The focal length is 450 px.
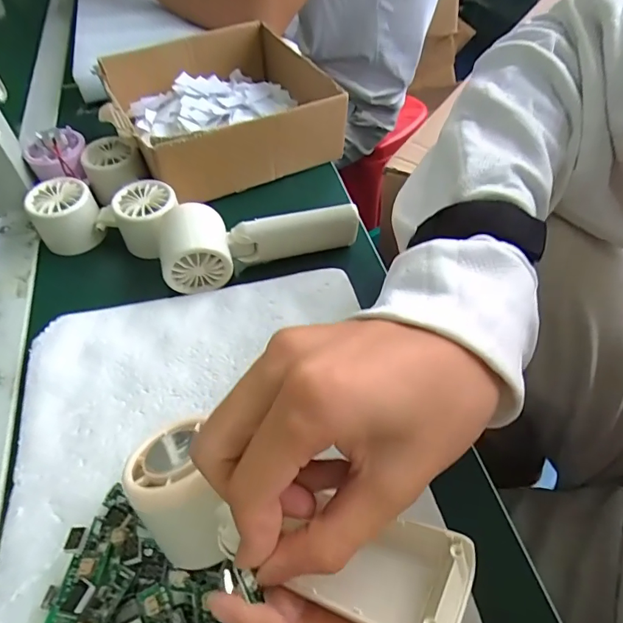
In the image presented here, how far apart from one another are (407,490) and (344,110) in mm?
384

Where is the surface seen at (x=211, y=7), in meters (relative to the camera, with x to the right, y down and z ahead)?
(-0.140, -0.423, 0.629)

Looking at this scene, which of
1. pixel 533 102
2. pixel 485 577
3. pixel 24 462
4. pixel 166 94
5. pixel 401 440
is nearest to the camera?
pixel 401 440

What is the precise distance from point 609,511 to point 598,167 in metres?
0.281

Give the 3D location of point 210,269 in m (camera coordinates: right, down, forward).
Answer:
(-0.081, -0.033, 0.359)

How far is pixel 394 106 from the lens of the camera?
0.894 meters

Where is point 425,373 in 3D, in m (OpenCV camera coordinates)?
(0.041, 0.022, 0.162)

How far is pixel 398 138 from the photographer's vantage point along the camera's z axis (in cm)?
101.7

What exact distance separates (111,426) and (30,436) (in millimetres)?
53

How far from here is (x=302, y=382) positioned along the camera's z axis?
0.475 feet

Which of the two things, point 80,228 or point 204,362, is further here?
point 80,228

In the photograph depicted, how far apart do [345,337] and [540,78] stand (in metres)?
0.194

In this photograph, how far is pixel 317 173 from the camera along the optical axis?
48.5 cm

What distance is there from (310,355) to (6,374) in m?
0.289

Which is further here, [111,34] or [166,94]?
[111,34]

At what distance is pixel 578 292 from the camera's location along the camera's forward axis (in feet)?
0.952

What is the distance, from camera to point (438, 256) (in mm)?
196

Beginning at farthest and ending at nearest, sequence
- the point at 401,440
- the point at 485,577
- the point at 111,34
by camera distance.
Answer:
the point at 111,34 > the point at 485,577 > the point at 401,440

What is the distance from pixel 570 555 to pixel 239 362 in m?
0.312

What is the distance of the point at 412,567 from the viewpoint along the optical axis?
6.85 inches

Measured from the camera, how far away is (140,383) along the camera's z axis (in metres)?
0.317

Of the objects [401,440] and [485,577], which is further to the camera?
[485,577]

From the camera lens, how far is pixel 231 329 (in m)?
0.343
